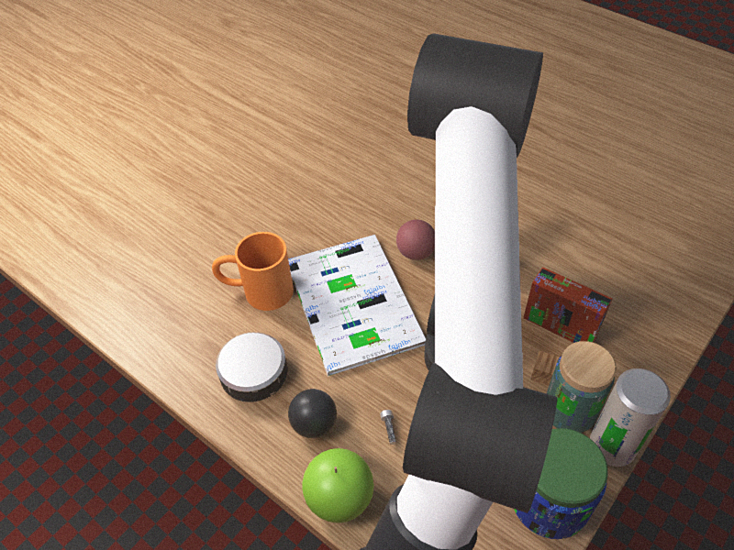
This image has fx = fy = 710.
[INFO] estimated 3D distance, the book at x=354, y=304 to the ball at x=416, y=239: 0.122 metres
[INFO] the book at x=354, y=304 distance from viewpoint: 0.945 metres
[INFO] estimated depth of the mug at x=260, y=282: 0.908 metres
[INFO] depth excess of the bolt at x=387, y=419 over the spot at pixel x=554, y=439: 0.118 metres
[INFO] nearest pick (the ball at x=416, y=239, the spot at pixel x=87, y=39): The ball at x=416, y=239
